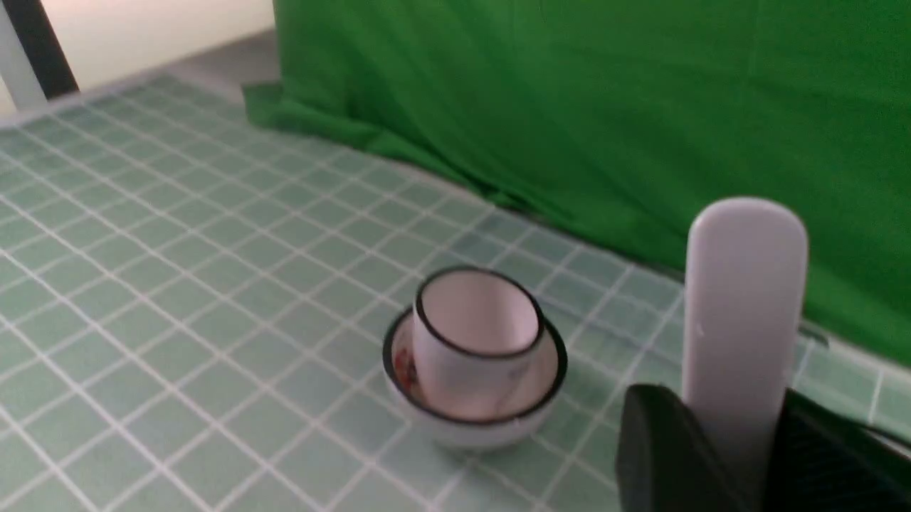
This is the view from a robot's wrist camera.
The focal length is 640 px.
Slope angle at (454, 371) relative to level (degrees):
89°
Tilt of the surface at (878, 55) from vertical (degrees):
4°
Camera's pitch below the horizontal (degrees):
37°
